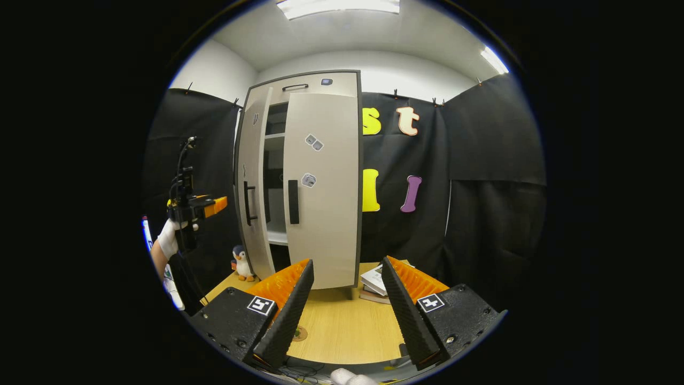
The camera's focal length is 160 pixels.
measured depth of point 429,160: 1024 millimeters
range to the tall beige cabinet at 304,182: 527 millimeters
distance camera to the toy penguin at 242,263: 696 millimeters
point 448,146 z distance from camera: 968 millimeters
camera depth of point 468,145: 758 millimeters
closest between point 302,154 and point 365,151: point 302,154
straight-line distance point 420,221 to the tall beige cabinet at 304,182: 925 millimeters
